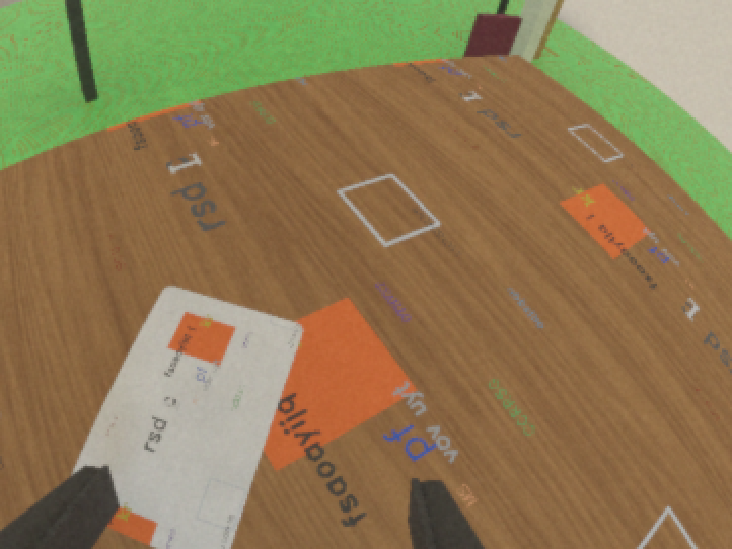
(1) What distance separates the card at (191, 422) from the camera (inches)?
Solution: 5.0
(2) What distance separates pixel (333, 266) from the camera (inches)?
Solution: 6.9
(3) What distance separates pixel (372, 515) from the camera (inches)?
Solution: 4.8
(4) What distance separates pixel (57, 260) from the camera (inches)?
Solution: 6.1
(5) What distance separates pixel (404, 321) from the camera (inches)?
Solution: 6.6
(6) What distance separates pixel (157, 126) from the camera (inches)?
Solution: 8.5
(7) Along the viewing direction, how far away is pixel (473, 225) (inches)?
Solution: 8.1
